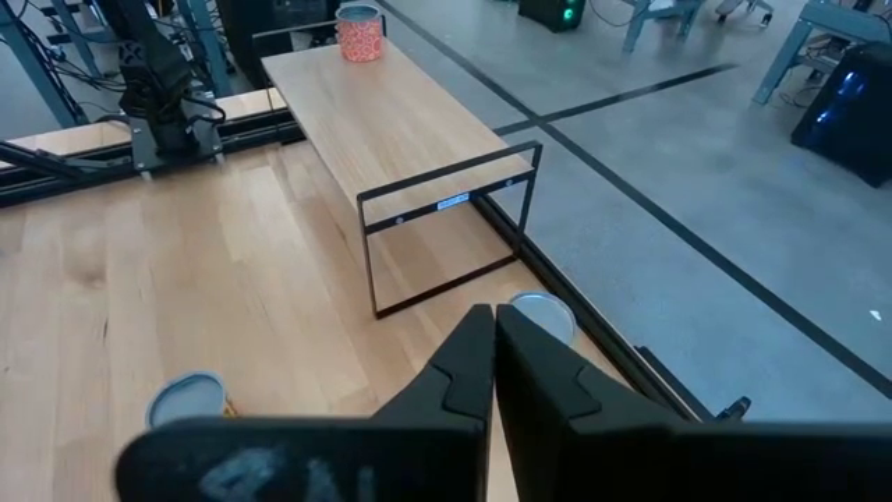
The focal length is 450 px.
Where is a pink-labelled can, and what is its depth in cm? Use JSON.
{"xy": [360, 25], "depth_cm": 62.2}
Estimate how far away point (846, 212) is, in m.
2.055
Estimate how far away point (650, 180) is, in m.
2.158
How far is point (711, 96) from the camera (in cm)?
279.7
